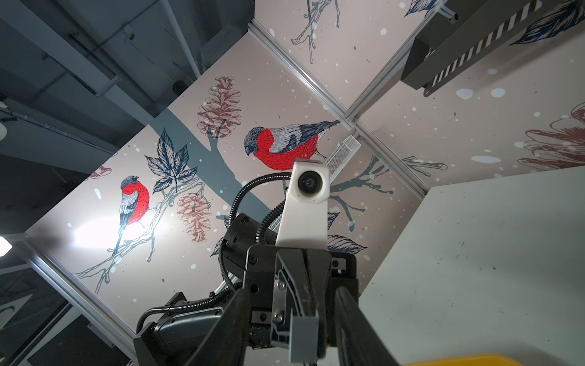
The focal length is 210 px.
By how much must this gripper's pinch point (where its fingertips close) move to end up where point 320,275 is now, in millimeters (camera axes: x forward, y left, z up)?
(47, -21, -11)

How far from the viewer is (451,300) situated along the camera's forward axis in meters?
0.44

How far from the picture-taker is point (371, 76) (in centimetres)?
64.5

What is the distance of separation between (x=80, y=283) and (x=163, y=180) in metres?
0.37

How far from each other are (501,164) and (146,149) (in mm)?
1102

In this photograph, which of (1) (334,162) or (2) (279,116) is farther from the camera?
(2) (279,116)

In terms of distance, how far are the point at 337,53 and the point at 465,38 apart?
44.5 cm

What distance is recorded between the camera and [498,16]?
0.848 feet

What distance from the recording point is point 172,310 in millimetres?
344

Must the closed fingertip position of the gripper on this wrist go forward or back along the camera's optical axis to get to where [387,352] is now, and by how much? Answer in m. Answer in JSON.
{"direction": "back", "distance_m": 0.033}

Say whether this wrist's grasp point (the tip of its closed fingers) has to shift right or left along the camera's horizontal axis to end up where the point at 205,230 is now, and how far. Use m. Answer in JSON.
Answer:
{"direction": "left", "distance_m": 0.300}

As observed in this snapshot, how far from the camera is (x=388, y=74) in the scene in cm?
56.1

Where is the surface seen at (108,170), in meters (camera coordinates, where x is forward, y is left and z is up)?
(0.701, 0.626, 0.031)

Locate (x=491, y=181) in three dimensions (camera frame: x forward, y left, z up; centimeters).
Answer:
(57.3, -55.7, -0.5)

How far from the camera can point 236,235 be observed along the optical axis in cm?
25.7

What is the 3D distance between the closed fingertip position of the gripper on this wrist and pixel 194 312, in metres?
0.31

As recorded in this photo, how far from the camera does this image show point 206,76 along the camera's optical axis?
79.9cm

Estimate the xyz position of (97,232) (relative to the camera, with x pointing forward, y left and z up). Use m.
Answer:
(0.669, 0.632, -0.161)

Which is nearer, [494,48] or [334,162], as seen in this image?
[494,48]

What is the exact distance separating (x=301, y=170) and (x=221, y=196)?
2.069 ft

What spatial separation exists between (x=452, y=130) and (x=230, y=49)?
2.715ft

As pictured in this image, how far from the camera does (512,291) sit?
14.53 inches

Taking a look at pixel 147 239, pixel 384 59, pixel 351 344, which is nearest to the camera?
pixel 351 344

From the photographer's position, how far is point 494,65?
0.43 meters

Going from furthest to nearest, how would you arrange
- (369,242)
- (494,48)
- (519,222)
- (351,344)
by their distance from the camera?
(369,242) → (519,222) → (494,48) → (351,344)

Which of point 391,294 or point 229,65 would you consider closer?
point 391,294

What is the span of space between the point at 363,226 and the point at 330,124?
0.40 meters
